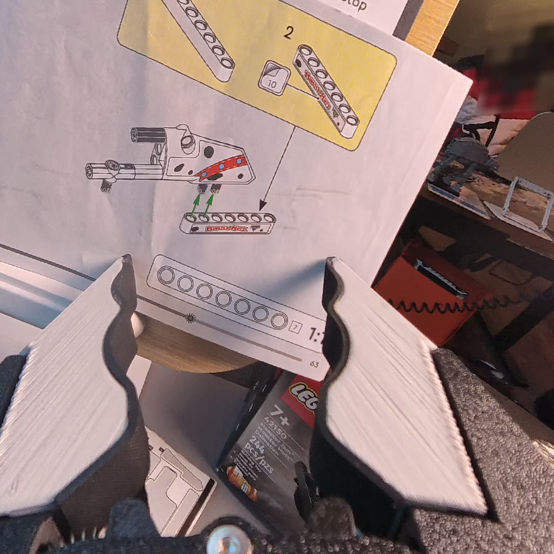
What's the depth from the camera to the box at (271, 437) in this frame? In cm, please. approx. 23.8 centimeters
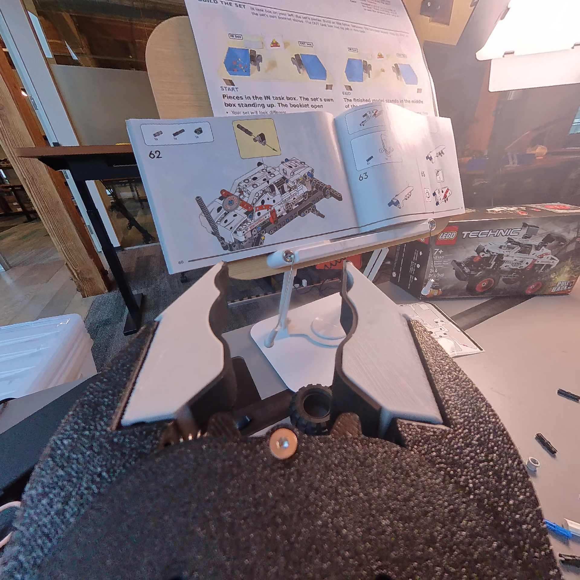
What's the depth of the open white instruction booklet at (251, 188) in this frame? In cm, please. approx. 22.4 centimeters
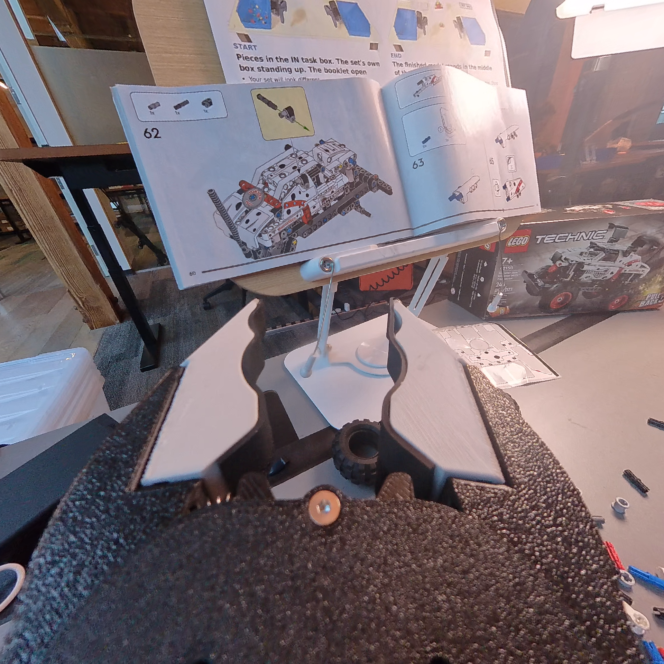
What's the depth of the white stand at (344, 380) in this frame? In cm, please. approx. 33.6 centimeters
